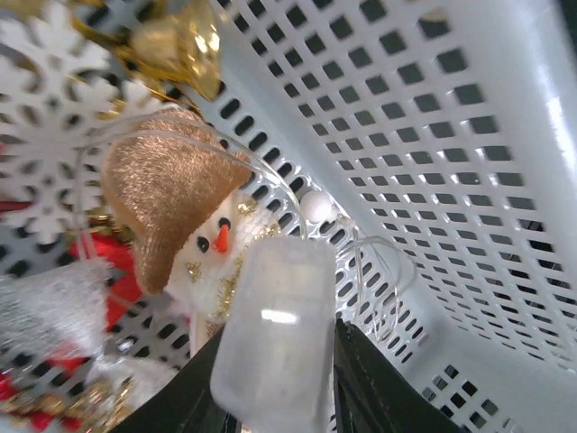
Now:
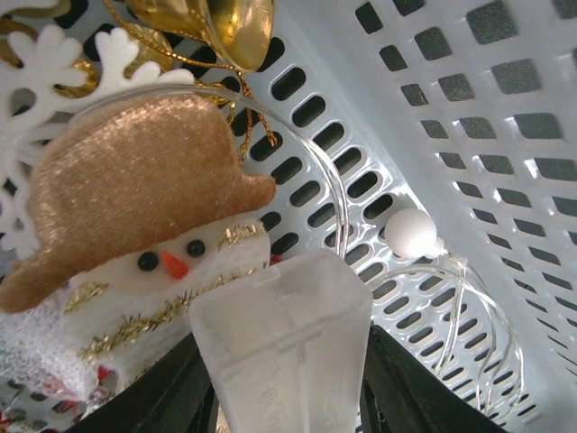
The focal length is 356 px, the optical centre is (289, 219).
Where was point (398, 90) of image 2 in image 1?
[297, 108]
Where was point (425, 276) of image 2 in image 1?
[333, 233]
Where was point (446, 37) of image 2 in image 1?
[315, 77]
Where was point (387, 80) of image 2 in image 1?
[289, 103]
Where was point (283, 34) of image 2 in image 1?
[225, 79]
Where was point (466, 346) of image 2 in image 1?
[368, 285]
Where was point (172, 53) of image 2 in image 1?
[160, 93]
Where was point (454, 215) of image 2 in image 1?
[342, 186]
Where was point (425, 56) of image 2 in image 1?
[308, 87]
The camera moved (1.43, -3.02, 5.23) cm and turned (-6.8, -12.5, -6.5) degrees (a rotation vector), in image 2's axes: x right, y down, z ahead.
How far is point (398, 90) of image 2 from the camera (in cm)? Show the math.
In image 1: (297, 108)
Lens distortion: small
With the camera's turn undone = (297, 108) rotated by (6.8, 12.5, 6.5) degrees = (395, 61)
Parallax in y = 61 - 90 = -29 px
Pixels from centre = 61 - 219 = -158 px
Depth = (focal length × move down - pixels from centre × move ahead) / parallax = (356 × (-3.02) - (-158) × 5.23) / (-29) = (-1075.12 - (-826.34)) / (-29) = -248.78 / (-29) = 8.6 cm
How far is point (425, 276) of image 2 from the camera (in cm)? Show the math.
In image 1: (333, 233)
Lens distortion: small
With the camera's turn undone = (333, 233) rotated by (6.8, 12.5, 6.5) degrees = (416, 200)
Parallax in y = 200 - 276 = -76 px
Pixels from centre = 200 - 219 = -19 px
Depth = (focal length × move down - pixels from centre × move ahead) / parallax = (356 × (-3.02) - (-19) × 5.23) / (-76) = (-1075.12 - (-99.37)) / (-76) = -975.75 / (-76) = 12.8 cm
